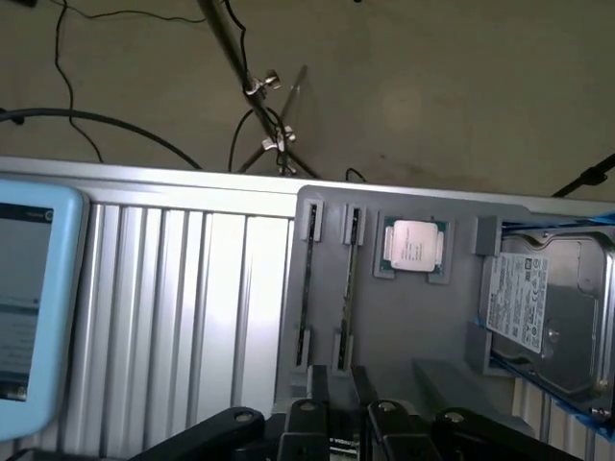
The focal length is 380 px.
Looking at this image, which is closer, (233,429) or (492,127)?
(233,429)

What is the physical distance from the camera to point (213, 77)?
1.224 m

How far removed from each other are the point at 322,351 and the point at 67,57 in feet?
4.585

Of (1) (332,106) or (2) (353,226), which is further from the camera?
(1) (332,106)

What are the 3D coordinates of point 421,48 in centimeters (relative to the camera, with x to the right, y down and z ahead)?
(37.1, -60.4, 121.5)

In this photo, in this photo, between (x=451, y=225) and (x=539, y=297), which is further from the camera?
(x=451, y=225)

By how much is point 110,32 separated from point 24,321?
4.125 feet

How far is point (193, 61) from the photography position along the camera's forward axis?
1.229 metres

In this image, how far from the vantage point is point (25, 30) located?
1250 millimetres

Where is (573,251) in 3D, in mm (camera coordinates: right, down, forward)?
(152, 9, 214)

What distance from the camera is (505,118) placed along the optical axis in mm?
1202

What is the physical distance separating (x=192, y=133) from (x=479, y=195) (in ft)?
3.487

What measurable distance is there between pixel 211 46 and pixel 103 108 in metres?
0.409

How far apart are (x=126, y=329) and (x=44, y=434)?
4.86 inches

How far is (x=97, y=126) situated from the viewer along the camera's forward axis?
4.018 feet

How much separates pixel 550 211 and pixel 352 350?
21.9cm

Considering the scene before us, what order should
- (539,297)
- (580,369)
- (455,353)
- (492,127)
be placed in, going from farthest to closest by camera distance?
(492,127)
(455,353)
(539,297)
(580,369)

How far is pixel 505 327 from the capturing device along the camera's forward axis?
0.277 metres

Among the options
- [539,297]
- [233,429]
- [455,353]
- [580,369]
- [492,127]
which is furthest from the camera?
[492,127]

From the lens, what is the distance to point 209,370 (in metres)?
0.346

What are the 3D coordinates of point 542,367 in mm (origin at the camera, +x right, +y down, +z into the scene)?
(145, 81, 230)

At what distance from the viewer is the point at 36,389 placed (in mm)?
312

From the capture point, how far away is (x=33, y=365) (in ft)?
1.029
